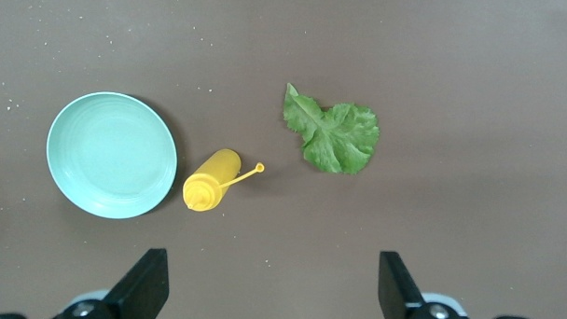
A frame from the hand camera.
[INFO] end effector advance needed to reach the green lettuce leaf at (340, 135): 0.394 m.
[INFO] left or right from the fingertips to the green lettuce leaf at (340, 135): Right.
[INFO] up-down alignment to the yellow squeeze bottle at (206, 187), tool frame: Down by 0.038 m.
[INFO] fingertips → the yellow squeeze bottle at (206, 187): 0.276 m.
